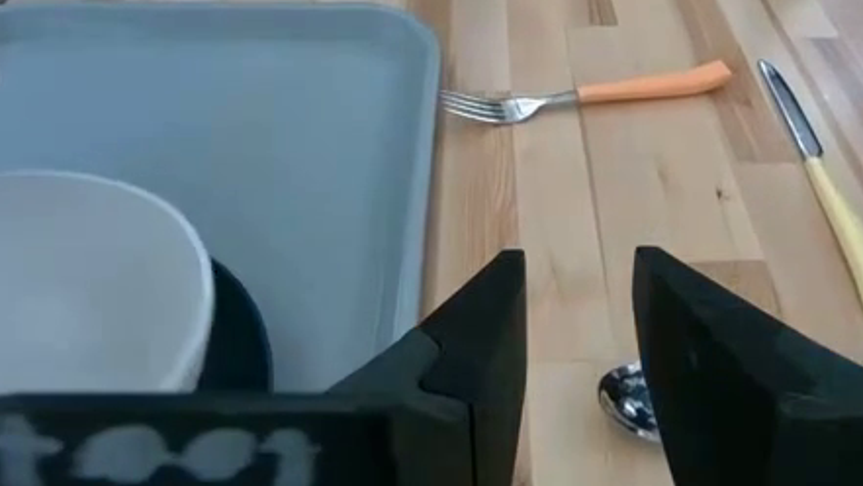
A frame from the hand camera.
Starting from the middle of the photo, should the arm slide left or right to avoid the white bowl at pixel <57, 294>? right
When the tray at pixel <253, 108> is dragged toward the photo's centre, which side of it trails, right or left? left
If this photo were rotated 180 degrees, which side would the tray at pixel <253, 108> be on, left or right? right
